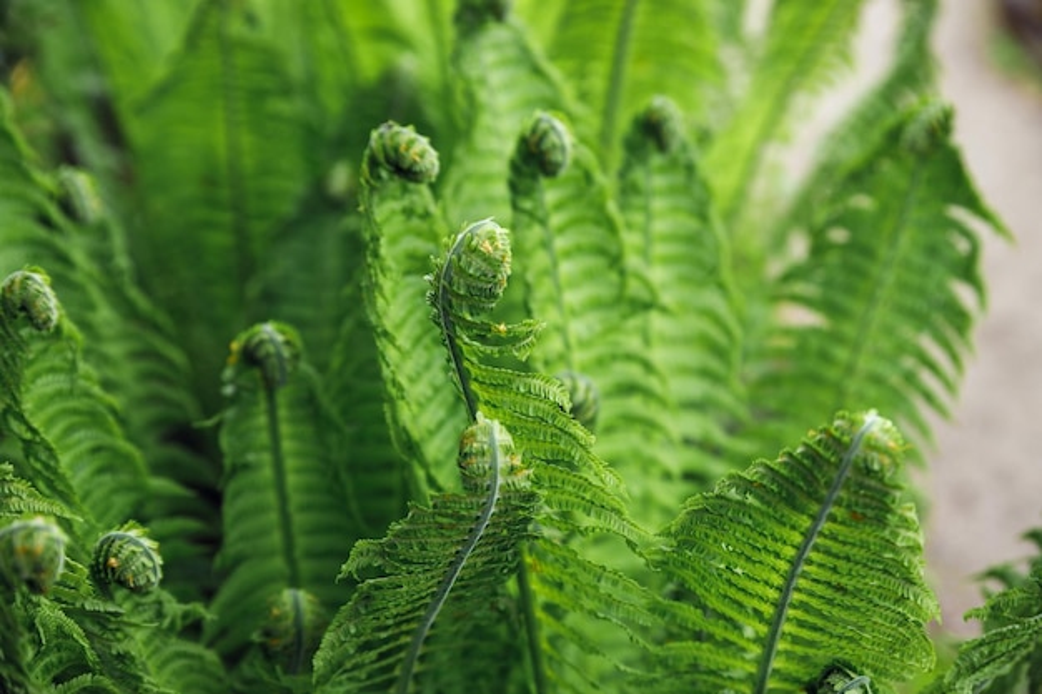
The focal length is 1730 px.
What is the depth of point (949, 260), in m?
1.240
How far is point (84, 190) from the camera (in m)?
1.214
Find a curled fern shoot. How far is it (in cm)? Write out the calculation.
Position in the image: (405, 310)
Opposite edges: (391, 123), (421, 496)
Size in pixels = √((421 - 391)² + (496 - 123)²) = 374 px
Actual size ≈ 22.4 cm
Depth = focal length × actual size / size in pixels = 1730 × 22.4 / 374 = 103.6 cm
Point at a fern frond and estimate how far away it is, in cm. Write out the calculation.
Position in the image: (556, 476)
Opposite edges: (463, 230), (610, 676)
Size in pixels = √((610 - 463)² + (676 - 230)²) = 470 px
Actual size ≈ 25.7 cm
Depth = focal length × actual size / size in pixels = 1730 × 25.7 / 470 = 94.6 cm
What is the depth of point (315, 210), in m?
1.337
